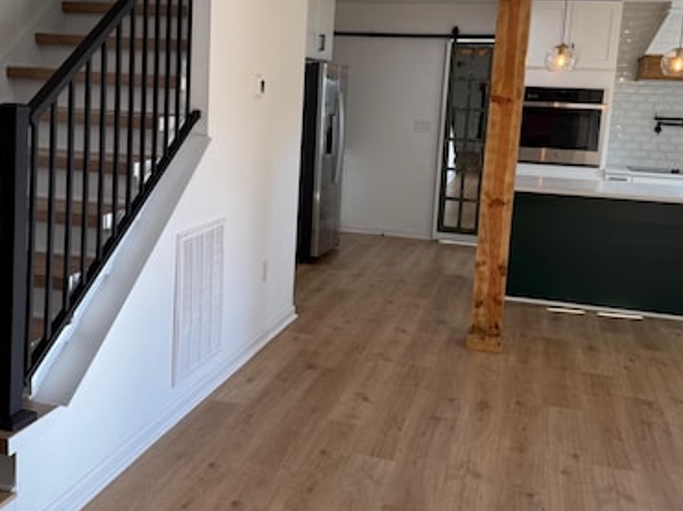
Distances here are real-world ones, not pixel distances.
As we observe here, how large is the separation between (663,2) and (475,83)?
1.76 m

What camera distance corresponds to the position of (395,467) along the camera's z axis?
343 centimetres

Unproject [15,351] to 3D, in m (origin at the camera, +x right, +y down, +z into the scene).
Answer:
(-0.98, 0.29, 2.48)

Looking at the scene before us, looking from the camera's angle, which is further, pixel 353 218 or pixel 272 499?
pixel 353 218

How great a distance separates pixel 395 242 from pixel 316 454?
494cm

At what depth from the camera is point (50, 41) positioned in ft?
13.3

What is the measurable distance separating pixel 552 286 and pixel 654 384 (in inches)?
59.1

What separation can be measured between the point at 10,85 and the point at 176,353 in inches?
61.4

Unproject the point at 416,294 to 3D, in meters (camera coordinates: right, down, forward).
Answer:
(0.54, 0.28, 6.28)

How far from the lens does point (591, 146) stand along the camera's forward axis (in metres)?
7.36

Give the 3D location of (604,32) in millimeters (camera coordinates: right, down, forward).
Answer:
(2195, -1878, 7174)

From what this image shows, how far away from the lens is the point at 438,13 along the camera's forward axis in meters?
8.05

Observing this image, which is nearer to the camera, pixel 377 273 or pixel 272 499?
pixel 272 499

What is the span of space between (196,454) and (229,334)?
100cm

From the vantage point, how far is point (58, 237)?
3.34 meters

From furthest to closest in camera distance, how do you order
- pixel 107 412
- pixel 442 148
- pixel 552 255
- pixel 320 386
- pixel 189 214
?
pixel 442 148, pixel 552 255, pixel 320 386, pixel 189 214, pixel 107 412

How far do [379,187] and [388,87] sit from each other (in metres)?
1.00

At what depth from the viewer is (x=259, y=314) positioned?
4.77 m

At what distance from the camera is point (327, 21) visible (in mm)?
7406

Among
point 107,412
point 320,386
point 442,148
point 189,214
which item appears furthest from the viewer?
point 442,148

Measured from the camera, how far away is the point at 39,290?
3.11 metres

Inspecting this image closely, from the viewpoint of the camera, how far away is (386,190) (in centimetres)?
854

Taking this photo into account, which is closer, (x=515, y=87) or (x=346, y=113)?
(x=515, y=87)
